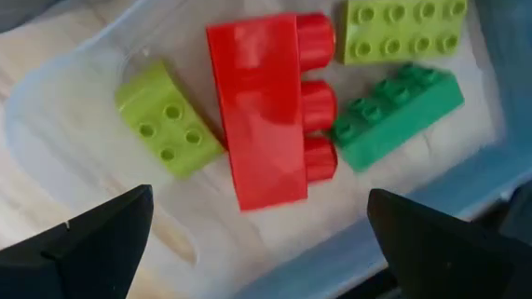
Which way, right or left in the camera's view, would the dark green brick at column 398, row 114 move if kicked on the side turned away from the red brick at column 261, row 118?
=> left
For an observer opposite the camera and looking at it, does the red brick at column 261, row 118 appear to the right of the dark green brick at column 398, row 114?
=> yes
